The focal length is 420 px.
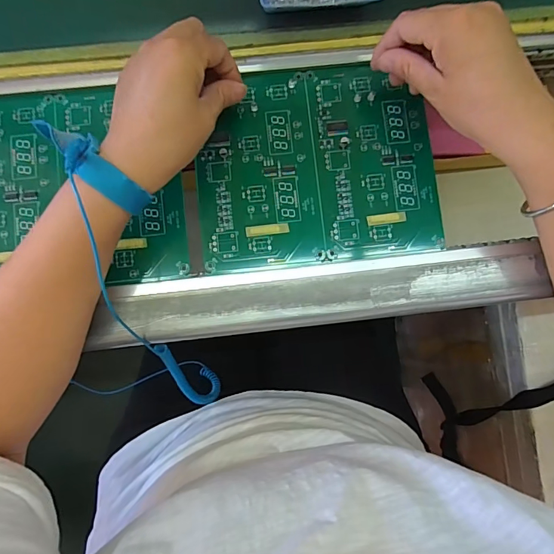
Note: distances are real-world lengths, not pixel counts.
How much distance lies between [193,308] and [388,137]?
0.225 meters

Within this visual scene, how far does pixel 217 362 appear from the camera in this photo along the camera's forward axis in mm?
573

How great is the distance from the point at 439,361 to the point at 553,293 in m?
0.531

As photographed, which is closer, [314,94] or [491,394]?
[314,94]

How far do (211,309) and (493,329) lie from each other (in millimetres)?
474

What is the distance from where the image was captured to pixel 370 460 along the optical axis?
323 millimetres

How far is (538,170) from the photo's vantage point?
28.7cm

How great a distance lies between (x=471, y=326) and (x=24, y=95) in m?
0.671

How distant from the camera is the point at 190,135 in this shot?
0.292m

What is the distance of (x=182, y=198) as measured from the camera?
353mm

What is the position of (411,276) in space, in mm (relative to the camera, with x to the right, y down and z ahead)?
(109, 0, 338)

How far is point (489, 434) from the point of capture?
647 millimetres

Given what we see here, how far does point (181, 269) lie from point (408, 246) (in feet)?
0.628

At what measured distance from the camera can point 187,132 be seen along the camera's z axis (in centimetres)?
28.9

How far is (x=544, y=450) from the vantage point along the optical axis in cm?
53.5

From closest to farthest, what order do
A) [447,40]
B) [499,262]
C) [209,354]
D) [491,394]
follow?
1. [447,40]
2. [499,262]
3. [209,354]
4. [491,394]

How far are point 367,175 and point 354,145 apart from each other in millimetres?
29

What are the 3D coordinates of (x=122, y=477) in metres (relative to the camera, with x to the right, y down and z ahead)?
(-0.162, 0.211, 0.438)

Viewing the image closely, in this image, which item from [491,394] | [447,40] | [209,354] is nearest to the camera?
[447,40]

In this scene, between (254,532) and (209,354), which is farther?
(209,354)

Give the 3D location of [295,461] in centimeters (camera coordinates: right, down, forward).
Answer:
(1.4, 14.0, 31.6)

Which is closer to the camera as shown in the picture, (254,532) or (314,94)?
(254,532)

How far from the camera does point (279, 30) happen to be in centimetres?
36.4
